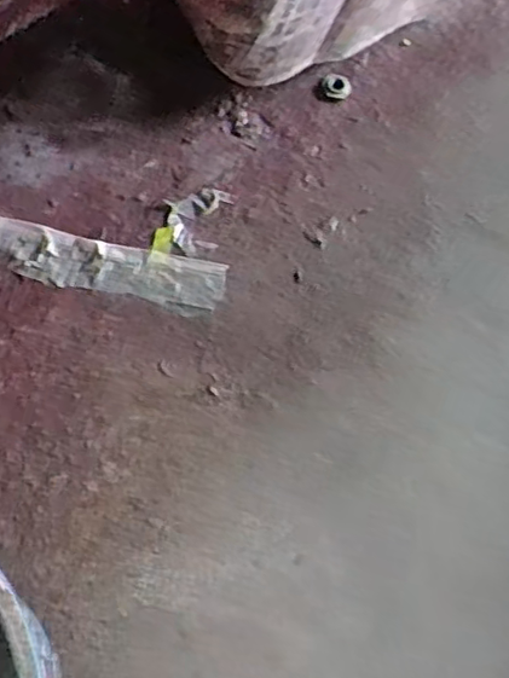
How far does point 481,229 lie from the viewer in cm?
75.2

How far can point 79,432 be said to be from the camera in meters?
0.719

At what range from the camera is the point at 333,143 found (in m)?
0.794

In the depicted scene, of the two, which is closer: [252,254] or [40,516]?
[40,516]

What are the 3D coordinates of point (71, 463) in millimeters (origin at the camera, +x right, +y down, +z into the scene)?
(-172, 117, 694)

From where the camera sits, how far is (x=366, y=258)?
76.7cm

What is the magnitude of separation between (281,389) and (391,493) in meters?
0.156

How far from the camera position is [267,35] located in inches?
26.02

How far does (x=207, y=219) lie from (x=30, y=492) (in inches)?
12.79

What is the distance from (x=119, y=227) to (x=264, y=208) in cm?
15.5

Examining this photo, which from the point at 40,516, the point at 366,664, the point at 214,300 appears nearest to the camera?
the point at 366,664

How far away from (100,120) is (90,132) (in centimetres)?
1.9

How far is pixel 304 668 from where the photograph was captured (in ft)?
2.060

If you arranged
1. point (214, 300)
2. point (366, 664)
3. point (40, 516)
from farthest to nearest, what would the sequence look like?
point (214, 300) → point (40, 516) → point (366, 664)

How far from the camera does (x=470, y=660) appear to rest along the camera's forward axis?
66.8 cm

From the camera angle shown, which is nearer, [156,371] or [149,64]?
[156,371]

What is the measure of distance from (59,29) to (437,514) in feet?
2.121

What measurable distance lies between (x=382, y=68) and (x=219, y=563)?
550mm

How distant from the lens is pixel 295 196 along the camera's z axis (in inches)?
30.87

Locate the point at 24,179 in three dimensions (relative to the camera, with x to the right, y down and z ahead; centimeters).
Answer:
(-24.5, -17.0, 77.1)

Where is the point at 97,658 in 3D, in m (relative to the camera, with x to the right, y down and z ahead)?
(-0.135, 0.273, 0.639)

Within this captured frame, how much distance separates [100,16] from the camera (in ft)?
2.615
